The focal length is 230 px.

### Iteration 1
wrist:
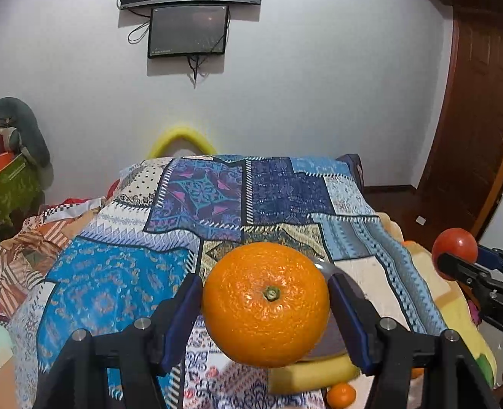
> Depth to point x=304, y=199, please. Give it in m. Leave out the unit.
0.546
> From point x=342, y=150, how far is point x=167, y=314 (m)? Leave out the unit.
1.707

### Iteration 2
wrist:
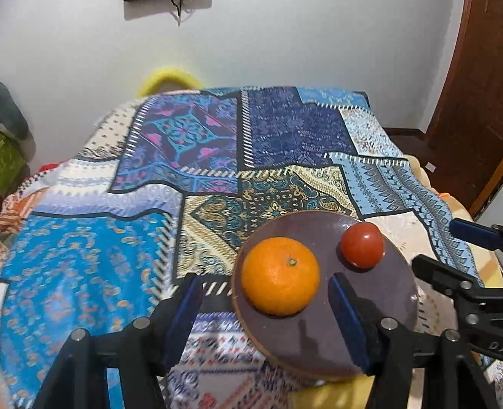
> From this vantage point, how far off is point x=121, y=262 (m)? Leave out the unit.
0.223

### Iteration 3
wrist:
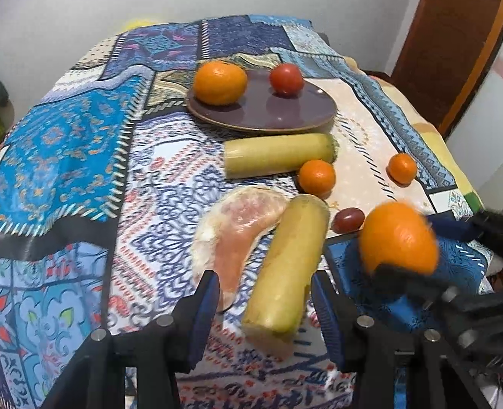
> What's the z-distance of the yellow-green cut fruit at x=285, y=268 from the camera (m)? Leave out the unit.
0.136
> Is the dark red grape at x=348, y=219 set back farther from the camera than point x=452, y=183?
No.
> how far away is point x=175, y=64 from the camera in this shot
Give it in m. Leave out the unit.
0.370
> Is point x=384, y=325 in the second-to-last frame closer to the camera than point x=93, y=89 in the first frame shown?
Yes.
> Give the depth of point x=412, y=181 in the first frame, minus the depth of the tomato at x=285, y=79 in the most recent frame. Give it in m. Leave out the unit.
1.679

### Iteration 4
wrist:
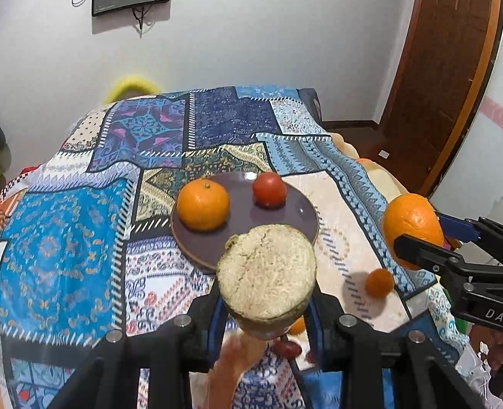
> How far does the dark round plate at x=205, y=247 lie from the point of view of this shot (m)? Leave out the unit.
0.275
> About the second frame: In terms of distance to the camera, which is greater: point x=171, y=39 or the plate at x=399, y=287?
point x=171, y=39

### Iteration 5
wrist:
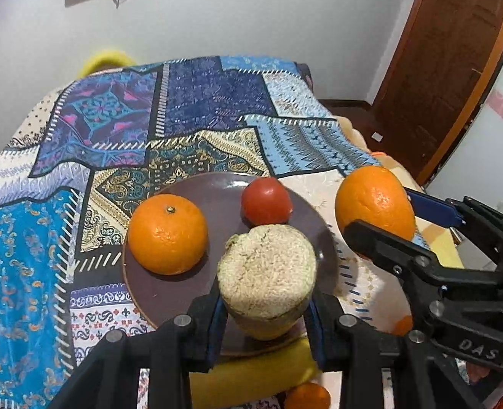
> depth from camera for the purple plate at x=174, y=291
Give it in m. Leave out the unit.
0.177
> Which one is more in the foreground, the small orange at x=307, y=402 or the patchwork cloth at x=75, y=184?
small orange
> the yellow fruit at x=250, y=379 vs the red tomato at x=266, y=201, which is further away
red tomato
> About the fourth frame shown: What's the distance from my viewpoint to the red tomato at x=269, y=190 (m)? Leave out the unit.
0.322
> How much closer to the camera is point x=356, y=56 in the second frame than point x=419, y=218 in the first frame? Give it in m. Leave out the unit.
0.484
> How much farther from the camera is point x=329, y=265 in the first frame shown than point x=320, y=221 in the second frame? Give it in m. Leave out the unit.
0.104
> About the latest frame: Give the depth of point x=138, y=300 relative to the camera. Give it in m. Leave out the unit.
0.154
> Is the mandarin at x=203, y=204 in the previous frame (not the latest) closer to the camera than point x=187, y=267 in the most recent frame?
No.
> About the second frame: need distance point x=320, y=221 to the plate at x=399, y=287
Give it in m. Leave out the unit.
0.123
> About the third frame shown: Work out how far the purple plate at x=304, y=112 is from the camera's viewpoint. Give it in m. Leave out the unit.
0.283
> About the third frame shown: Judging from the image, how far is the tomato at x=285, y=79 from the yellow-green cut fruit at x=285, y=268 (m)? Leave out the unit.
0.261
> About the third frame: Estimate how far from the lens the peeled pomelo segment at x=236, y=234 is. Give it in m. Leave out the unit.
0.168
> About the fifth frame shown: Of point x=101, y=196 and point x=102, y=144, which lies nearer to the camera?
point x=101, y=196
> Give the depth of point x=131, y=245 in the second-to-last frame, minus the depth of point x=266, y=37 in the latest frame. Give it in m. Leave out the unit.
-0.846
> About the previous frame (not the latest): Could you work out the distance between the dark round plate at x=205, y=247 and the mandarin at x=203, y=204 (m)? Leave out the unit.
0.052
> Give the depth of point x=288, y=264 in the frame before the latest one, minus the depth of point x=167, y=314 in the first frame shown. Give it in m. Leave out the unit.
0.021
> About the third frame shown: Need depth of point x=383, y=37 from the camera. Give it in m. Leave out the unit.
1.433
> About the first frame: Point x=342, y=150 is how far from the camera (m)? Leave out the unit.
1.579
